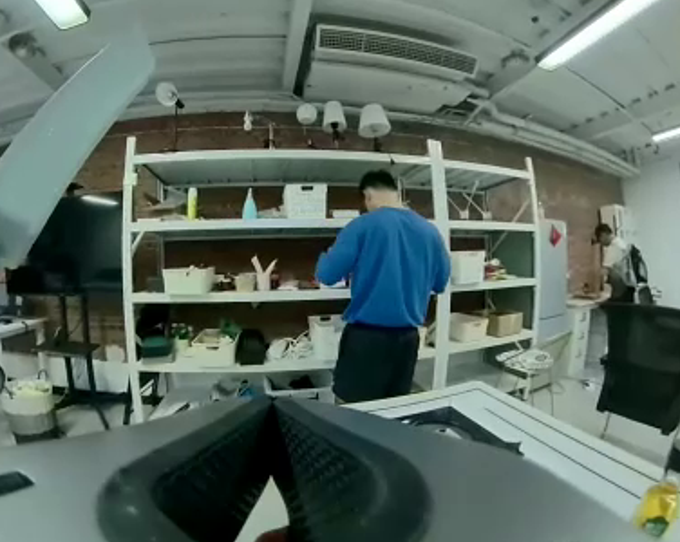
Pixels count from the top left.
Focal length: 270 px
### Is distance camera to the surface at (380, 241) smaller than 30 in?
no

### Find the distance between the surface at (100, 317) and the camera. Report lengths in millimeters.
Somewhere near 1748 mm.

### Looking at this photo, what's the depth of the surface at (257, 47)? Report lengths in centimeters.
Around 174.8 cm.

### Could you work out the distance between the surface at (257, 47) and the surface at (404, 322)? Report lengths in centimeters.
226.0 cm

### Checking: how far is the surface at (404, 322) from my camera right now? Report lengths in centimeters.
126.4 cm from the camera.

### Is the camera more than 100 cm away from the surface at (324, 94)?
yes

